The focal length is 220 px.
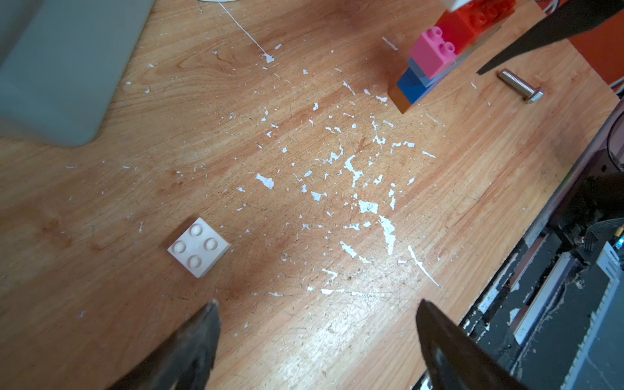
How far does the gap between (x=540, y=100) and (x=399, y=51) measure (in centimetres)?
25.5

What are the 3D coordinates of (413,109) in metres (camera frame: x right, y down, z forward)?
(0.129, -0.098, 0.288)

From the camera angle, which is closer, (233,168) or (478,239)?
(233,168)

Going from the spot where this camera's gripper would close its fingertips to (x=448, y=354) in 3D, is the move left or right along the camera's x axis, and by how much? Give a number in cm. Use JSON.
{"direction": "right", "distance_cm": 4.4}

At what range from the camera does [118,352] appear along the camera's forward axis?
16.2 centimetres

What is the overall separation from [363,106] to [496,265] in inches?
9.28

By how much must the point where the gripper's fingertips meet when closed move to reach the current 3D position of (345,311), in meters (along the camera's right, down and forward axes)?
(0.028, 0.058, 0.110)

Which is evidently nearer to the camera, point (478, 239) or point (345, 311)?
point (345, 311)

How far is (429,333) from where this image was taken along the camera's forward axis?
0.084 meters

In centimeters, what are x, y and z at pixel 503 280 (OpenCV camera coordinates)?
(21.9, 10.0, 25.3)

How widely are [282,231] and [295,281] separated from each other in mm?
45

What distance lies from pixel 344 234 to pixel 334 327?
3.13 inches

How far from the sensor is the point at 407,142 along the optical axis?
0.271 meters

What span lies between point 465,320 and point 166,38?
1.395ft

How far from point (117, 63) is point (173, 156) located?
0.089 metres

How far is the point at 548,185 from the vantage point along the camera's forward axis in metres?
0.308

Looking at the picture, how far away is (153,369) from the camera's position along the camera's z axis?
61 mm

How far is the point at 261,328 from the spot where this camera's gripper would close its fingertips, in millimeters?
119

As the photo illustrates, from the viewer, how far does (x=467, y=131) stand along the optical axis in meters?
0.300

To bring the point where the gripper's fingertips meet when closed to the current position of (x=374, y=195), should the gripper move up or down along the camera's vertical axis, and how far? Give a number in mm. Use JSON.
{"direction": "up", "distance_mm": 43}

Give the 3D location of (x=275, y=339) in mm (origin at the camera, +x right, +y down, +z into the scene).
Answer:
(-34, 121, 186)

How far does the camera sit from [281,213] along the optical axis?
215 millimetres

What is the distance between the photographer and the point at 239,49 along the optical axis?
25.1 centimetres

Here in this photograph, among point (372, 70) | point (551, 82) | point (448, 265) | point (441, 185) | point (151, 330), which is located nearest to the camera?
point (151, 330)

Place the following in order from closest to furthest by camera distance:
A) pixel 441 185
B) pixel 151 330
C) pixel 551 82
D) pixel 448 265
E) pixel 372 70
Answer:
1. pixel 151 330
2. pixel 448 265
3. pixel 441 185
4. pixel 372 70
5. pixel 551 82

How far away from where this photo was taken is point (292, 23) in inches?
10.95
